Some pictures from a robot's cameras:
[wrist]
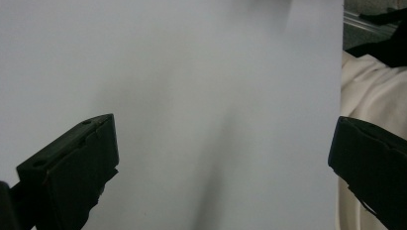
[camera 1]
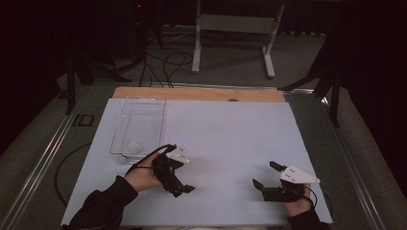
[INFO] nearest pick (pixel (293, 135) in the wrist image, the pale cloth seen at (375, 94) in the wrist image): Pixel (293, 135) in the wrist image
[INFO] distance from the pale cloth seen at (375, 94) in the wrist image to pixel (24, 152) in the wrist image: 34.9 cm
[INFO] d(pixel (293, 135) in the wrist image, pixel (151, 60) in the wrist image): 15.5 cm
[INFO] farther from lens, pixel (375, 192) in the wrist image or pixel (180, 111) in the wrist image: Pixel (180, 111) in the wrist image
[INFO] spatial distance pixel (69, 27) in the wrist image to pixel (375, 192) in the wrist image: 26.9 cm
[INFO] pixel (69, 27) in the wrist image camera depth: 21.8 cm
